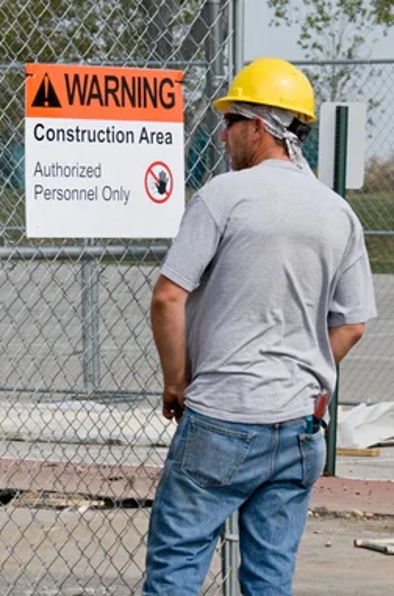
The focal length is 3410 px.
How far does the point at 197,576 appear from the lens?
999 cm

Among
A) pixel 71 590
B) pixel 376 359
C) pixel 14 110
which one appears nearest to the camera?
pixel 71 590

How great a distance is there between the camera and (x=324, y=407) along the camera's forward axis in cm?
1026

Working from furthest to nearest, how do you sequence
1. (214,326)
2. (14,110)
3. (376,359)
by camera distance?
(376,359)
(14,110)
(214,326)

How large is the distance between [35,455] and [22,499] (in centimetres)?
336

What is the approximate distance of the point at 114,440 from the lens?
20.3 meters

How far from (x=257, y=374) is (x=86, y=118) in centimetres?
129

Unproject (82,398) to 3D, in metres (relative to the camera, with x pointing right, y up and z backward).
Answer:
(-0.89, -0.77, -26.34)

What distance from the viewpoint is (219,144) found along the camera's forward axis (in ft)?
38.1

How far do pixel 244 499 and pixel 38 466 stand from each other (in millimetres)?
10827

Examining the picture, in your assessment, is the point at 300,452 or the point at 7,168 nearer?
the point at 300,452

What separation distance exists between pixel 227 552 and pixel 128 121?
1467 millimetres

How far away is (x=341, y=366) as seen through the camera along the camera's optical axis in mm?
34714

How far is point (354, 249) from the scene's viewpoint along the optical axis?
10.3m

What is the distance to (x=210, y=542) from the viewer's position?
395 inches

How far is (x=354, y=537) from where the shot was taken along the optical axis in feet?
57.8

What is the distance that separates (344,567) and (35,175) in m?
5.92

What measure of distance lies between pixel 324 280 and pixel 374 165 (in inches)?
765

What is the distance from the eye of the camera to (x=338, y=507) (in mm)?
19020

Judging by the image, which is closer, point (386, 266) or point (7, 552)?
point (7, 552)

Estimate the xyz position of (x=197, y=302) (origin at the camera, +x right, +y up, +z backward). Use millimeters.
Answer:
(2, -14, -10024)

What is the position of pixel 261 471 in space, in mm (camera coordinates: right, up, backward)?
(190, -509, -10019)

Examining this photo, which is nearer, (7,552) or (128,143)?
(128,143)
